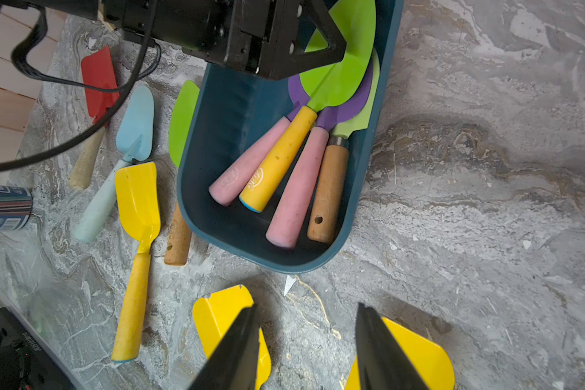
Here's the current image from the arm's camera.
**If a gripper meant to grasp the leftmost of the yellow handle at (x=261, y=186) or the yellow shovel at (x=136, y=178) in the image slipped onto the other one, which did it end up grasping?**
the yellow handle

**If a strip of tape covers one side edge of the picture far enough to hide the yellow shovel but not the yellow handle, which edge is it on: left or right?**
left

